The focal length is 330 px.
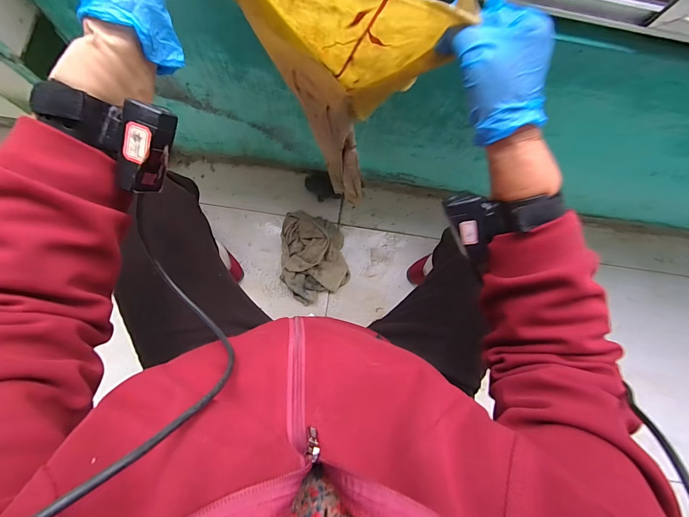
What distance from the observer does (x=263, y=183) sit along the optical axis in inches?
38.66

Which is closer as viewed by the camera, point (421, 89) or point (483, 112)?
point (483, 112)

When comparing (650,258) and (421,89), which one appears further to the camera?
(650,258)

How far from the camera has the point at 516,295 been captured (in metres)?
0.302

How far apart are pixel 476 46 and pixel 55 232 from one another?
350 mm

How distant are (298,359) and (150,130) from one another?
0.211m

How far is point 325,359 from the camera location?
0.274m

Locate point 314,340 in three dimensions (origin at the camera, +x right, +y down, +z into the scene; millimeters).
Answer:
(-27, 74, 293)

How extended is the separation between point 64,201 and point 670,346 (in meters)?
1.535

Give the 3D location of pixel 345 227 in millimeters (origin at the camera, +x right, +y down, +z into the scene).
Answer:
(2, -94, 984)

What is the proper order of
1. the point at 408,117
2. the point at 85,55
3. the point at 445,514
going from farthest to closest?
the point at 408,117
the point at 85,55
the point at 445,514

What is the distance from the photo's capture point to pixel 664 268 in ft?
3.522

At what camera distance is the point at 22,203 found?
0.230 m

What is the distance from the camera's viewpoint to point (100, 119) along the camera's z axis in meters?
0.252

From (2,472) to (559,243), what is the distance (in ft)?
1.266

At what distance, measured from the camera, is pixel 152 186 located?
0.274 m

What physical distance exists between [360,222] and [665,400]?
1.156m

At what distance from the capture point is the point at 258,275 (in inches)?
36.91

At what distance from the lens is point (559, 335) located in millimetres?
285

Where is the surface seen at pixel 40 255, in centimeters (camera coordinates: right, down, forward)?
(-22.0, -0.2, 23.6)

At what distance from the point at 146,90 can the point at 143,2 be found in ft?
0.205

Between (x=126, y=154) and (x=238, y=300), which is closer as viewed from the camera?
(x=126, y=154)

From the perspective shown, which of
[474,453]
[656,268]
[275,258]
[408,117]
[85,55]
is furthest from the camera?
[656,268]
